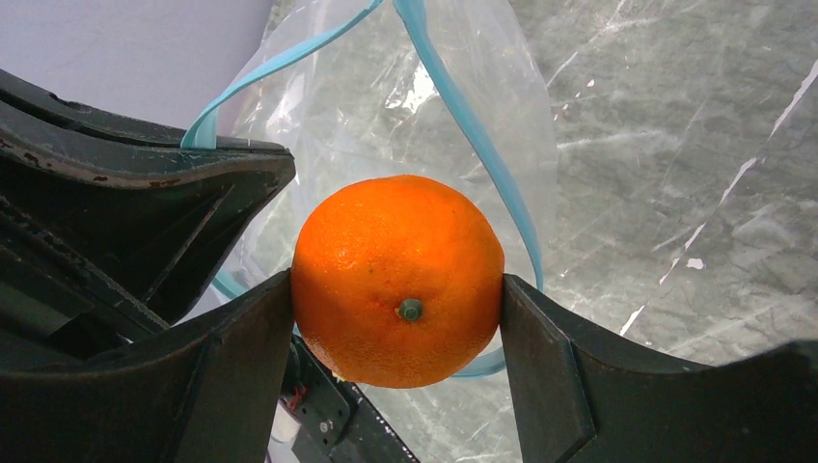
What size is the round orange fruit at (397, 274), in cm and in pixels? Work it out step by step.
True span: about 6.7 cm
Edges: (397, 176), (397, 388)
Span in pixels = 388 - 176 = 212 px
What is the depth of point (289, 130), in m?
0.473
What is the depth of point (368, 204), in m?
0.127
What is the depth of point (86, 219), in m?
0.103
